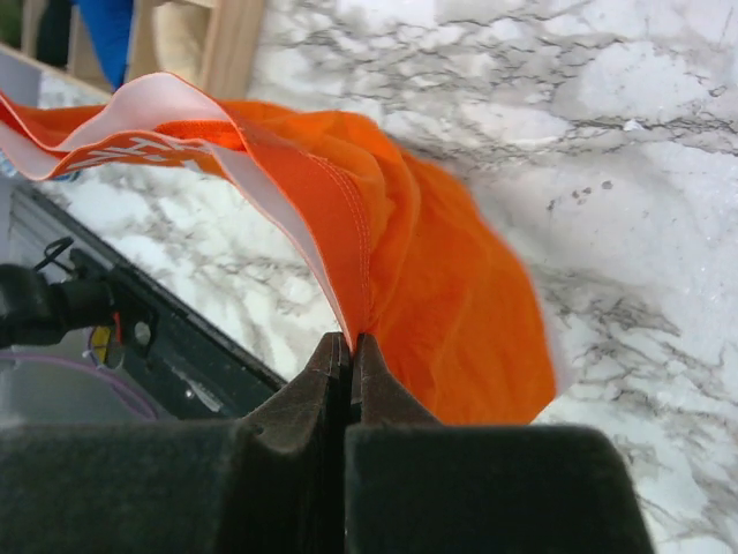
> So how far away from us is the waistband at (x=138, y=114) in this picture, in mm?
Around 160 mm
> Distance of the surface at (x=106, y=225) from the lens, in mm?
Around 588 mm
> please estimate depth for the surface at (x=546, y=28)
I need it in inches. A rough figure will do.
Around 11 in
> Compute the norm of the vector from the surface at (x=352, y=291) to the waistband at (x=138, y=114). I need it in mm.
Around 101 mm
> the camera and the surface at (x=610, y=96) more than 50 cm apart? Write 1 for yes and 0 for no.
0
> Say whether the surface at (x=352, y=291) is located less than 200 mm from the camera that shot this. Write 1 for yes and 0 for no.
1
